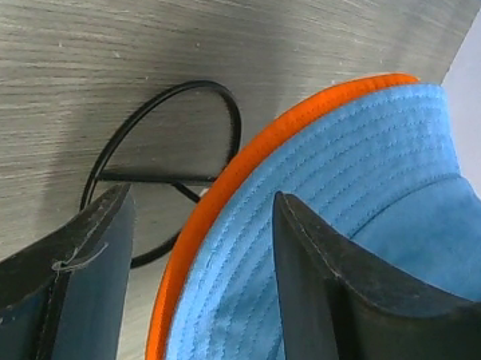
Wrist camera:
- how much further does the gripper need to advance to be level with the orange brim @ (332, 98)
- Around 10.0 centimeters
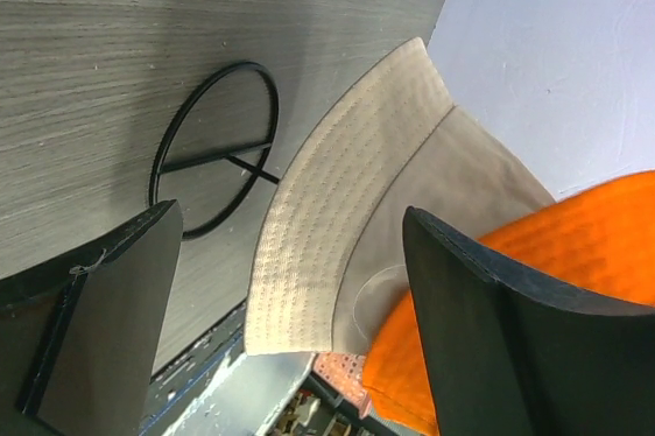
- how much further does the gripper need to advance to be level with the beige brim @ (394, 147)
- Around 7.4 centimeters
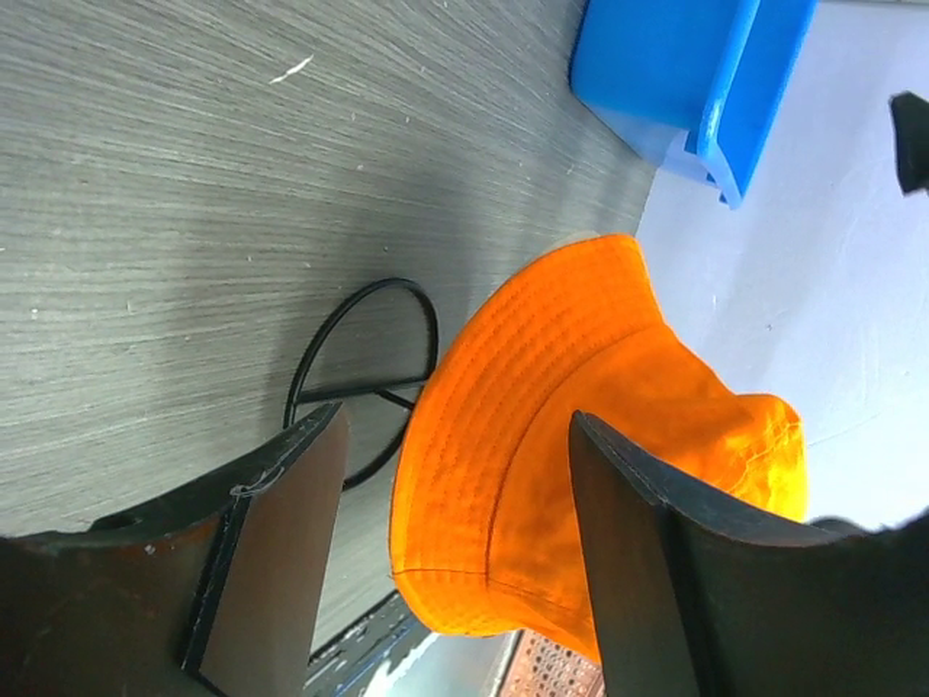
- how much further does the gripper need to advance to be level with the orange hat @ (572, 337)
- Around 9.0 centimeters
